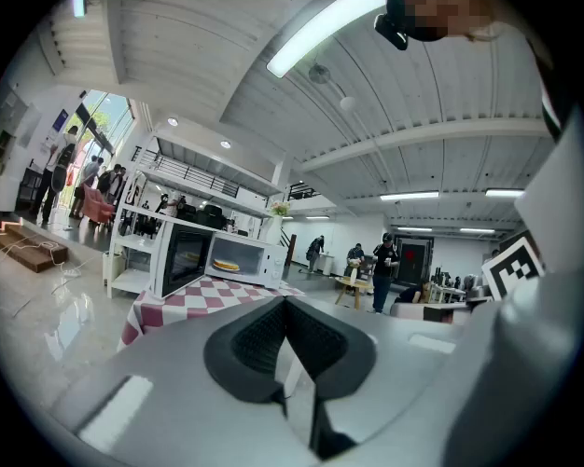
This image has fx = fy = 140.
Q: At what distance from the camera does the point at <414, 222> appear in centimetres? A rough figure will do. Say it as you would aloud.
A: Four hundred three centimetres.
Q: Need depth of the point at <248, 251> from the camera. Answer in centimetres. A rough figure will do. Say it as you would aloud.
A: Seventy-nine centimetres.
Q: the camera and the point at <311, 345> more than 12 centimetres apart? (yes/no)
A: No.
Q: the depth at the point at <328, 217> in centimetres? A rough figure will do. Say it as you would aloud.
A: Five hundred twenty-four centimetres.
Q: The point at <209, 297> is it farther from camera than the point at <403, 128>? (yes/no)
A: No.
